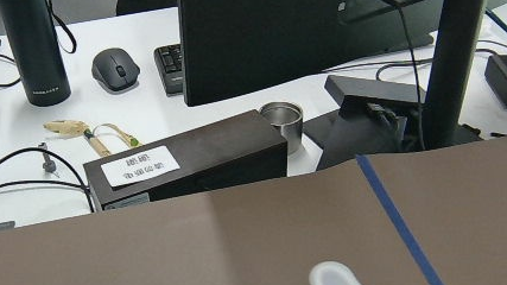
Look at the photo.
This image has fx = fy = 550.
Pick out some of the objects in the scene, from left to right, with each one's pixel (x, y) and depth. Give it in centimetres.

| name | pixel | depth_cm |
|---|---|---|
| black computer mouse | [113, 68] | 88.8 |
| black keyboard | [168, 58] | 91.2 |
| black cardboard box | [244, 147] | 63.1 |
| metal cup | [286, 118] | 71.8 |

